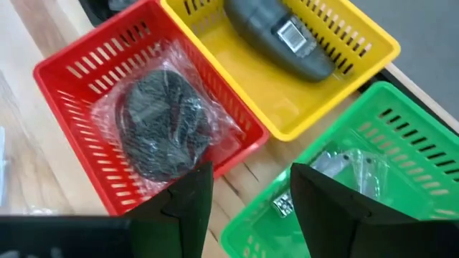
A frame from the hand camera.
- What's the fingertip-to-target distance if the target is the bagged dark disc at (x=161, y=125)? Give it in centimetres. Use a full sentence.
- From the fingertips, the distance to the bagged dark disc at (x=161, y=125) comes to 10.4 cm.
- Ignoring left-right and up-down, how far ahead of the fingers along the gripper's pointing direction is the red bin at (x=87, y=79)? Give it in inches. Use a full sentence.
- For the fingertips to be even with the red bin at (x=87, y=79), the arm must advance 4.3 in.
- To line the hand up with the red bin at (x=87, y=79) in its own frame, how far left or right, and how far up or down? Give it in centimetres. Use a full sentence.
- The sideways and vertical offset from the gripper's axis to the red bin at (x=87, y=79) is 13.8 cm left and 2.5 cm up.
